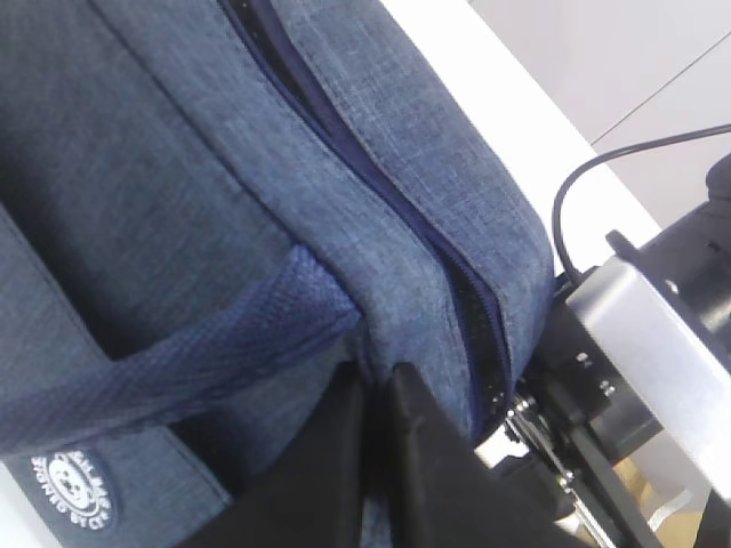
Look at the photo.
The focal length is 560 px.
Question: Estimate the camera's range to the point at column 419, row 387. Answer in centimeters.
Answer: approx. 10.4 cm

Question: camera distance: the point at column 444, row 427 less than the point at column 336, row 499? Reply YES or NO.
Answer: NO

Question: The point at column 275, row 341 vs the point at column 535, row 522, which is nearer the lens?
Answer: the point at column 535, row 522

Question: Give me the depth of the point at column 426, row 491. Answer in centimeters.
Answer: approx. 7.2 cm

